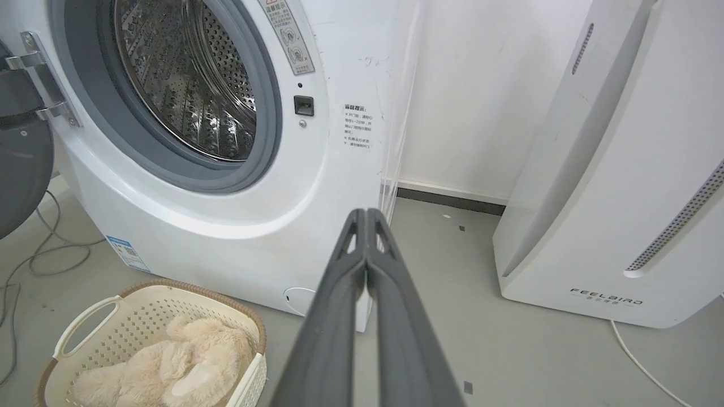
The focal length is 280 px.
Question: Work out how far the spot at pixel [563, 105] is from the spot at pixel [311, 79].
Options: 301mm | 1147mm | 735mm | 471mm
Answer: 471mm

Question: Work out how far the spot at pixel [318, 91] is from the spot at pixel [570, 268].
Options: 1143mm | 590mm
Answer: 590mm

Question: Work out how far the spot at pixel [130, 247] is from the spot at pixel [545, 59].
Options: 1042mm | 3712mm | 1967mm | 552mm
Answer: 1042mm

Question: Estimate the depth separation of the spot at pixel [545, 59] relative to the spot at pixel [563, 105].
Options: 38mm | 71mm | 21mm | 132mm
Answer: 132mm

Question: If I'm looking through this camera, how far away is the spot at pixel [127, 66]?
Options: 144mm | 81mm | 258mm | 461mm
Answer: 461mm

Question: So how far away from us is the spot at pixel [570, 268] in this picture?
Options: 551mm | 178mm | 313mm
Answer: 551mm

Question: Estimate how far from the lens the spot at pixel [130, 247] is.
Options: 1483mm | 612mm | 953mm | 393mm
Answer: 612mm

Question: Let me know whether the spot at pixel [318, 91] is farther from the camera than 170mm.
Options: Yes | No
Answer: Yes

